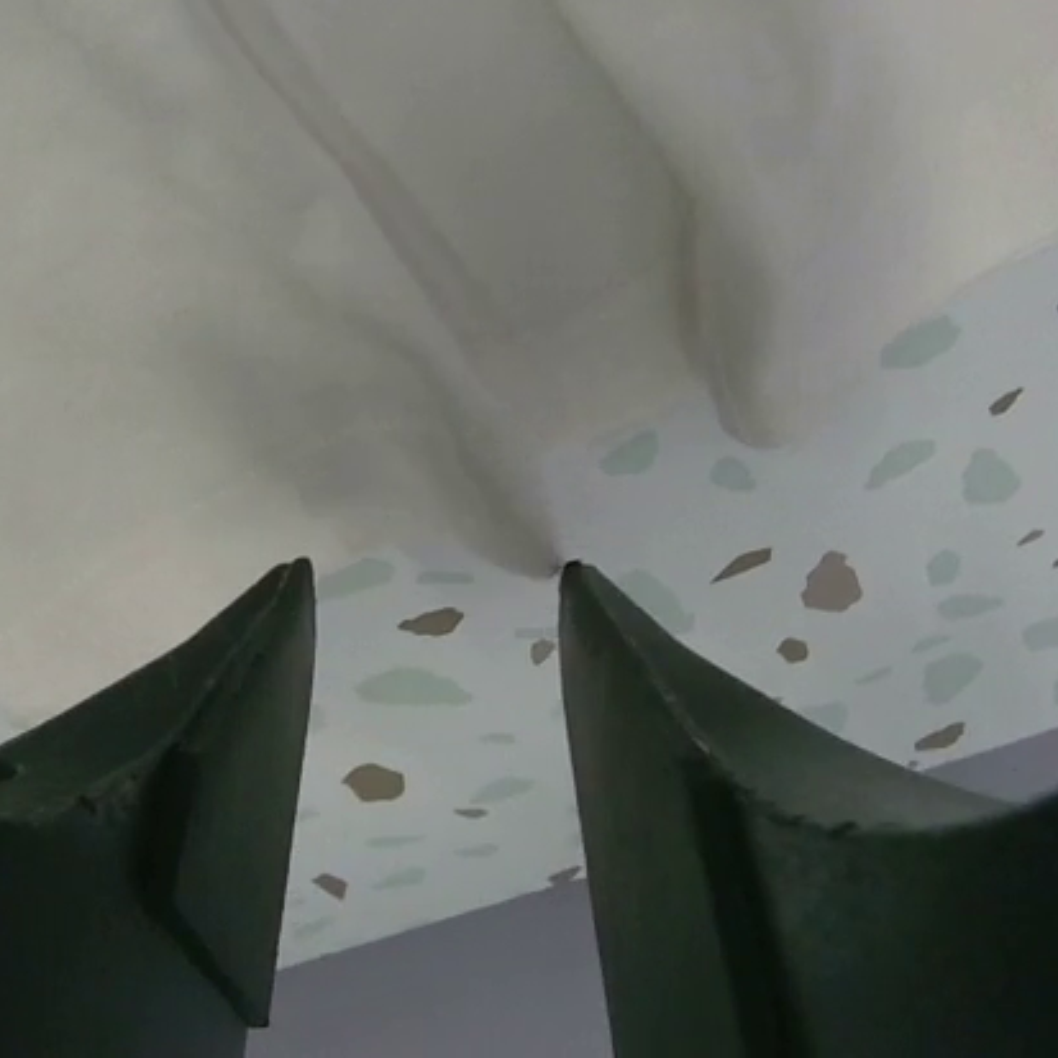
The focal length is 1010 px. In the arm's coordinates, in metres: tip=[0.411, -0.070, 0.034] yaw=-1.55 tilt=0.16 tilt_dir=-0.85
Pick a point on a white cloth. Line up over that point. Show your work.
White cloth: pixel (129, 219)
Spot straight below the gripper: (417, 470)
Offset right in the picture ≈ -0.036 m
Offset up in the picture ≈ 0.049 m
Picture right, in the arm's axes = (cos(yaw), sin(yaw)) = (cos(-1.55), sin(-1.55)) = (0.021, -1.000)
Picture up, in the arm's axes = (-sin(yaw), cos(yaw)) = (1.000, 0.021)
Move = offset right × picture right + offset up × picture up = -0.036 × (0.021, -1.000) + 0.049 × (1.000, 0.021) = (0.048, 0.037) m
Goal = tip + move = (0.411, -0.070) + (0.048, 0.037) = (0.459, -0.033) m
Length of the move = √(0.048² + 0.037²) = 0.061 m
Lined up before the move (within 0.02 m)? 0.061 ≥ 0.02, so no
